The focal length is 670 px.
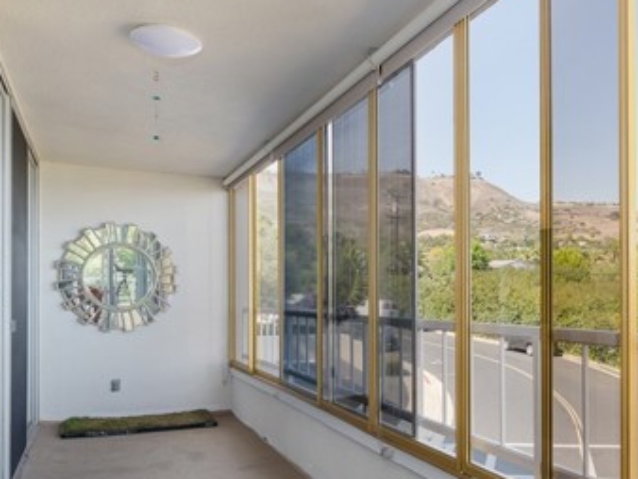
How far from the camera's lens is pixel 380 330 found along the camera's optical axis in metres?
3.62

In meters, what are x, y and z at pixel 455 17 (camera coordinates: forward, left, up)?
(2.88, -0.59, 0.94)

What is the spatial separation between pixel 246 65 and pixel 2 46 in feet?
4.06

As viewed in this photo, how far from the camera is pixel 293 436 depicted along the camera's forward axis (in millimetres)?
5097

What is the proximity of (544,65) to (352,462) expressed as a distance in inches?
103

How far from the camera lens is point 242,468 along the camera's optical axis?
5.01m

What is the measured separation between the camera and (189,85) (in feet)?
14.7

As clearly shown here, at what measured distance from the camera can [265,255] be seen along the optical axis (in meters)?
6.38

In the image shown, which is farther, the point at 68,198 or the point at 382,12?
the point at 68,198

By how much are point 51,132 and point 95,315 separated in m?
2.07

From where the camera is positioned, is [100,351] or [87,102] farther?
[100,351]

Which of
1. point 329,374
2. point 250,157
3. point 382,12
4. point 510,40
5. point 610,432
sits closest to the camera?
point 610,432

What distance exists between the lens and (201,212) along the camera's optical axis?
7647 mm

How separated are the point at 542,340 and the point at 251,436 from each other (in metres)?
4.33

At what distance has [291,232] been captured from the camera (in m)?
5.39

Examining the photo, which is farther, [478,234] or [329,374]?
[329,374]

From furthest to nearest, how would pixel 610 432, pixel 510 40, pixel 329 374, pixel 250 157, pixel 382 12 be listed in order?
pixel 250 157
pixel 329 374
pixel 382 12
pixel 510 40
pixel 610 432

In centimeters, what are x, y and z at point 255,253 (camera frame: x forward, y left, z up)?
(674, 58, -15)

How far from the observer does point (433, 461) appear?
2.94m

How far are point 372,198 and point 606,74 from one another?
189cm

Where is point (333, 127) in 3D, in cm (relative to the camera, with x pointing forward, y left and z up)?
(450, -11, 73)

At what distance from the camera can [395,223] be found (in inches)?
138

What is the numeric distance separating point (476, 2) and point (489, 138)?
0.55 m
